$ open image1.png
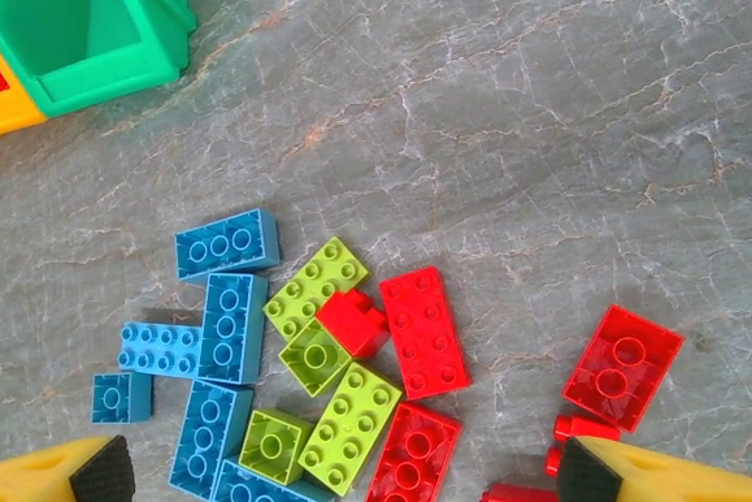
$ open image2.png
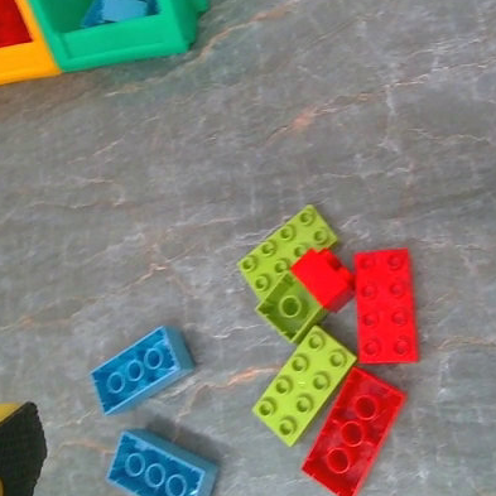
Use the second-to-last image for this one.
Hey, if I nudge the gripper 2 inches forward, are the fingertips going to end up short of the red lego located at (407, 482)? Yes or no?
yes

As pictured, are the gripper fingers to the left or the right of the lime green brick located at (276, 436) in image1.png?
right

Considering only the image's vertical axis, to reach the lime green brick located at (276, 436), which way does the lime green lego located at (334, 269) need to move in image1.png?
down

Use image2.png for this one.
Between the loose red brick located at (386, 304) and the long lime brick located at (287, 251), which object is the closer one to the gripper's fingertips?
the loose red brick

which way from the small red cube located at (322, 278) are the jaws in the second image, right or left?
left

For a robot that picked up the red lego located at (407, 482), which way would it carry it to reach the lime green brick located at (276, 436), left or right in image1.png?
left

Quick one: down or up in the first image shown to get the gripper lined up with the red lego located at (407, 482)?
down

